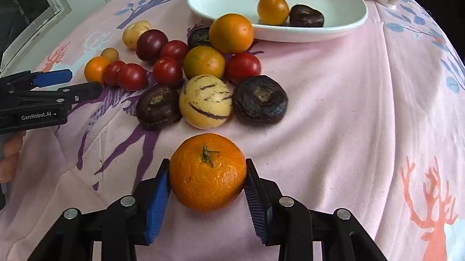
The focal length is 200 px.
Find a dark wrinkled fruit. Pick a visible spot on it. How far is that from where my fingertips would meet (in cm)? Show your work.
Where the fingertips would meet: pixel (209, 168), depth ≈ 12.9 cm
Dark wrinkled fruit: pixel (259, 101), depth ≈ 13.7 cm
Ahead = object depth - fingertip depth = 13.7 - 12.9 = 0.8 cm
Right of the fingertips ≈ 3.5 cm
Down from the fingertips ≈ -4.5 cm
Distance = √(ahead² + right² + down²) = √(0.8² + 3.5² + (-4.5)²) = 5.8 cm
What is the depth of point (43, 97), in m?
0.119
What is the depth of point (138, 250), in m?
0.107
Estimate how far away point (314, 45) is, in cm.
18.5
